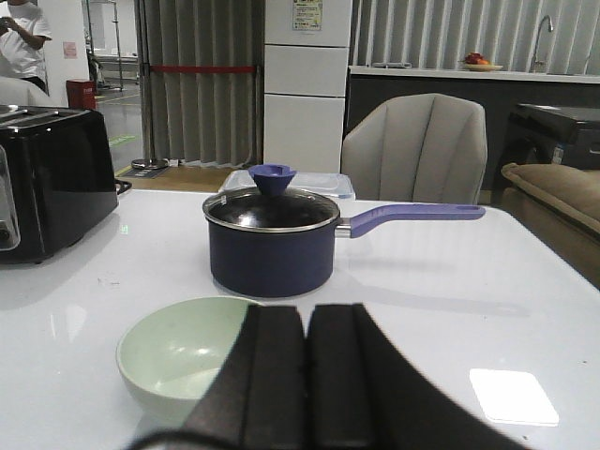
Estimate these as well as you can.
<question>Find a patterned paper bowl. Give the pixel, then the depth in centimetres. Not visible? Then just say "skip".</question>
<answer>skip</answer>
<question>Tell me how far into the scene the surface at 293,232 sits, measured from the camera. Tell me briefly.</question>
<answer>About 52.2 centimetres.</answer>
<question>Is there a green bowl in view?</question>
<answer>yes</answer>
